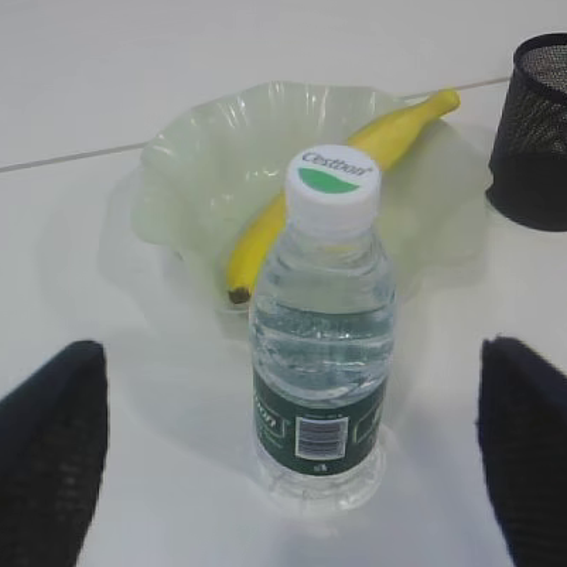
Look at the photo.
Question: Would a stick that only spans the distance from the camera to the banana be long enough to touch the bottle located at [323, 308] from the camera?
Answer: yes

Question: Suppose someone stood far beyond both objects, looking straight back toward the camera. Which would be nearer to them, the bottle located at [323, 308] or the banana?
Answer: the banana

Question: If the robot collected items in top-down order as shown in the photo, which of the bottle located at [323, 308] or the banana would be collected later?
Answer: the bottle

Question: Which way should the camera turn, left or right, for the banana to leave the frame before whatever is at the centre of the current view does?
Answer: left

